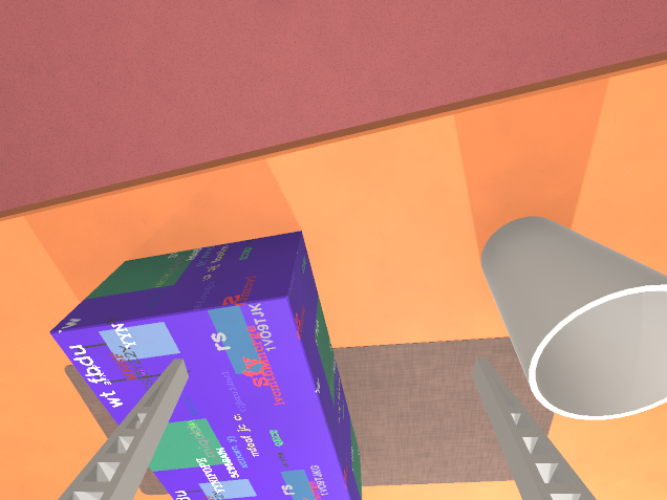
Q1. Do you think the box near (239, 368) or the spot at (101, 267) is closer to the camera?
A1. The box near (239, 368) is closer.

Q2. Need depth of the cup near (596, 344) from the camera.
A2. 20.7cm, roughly.

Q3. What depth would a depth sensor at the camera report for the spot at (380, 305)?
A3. Looks like 27.2cm.

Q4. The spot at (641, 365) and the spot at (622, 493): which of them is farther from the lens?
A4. The farther one is the spot at (622, 493).

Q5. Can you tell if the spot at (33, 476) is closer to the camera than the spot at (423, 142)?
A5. no

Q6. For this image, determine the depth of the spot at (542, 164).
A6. 21.8cm or so.

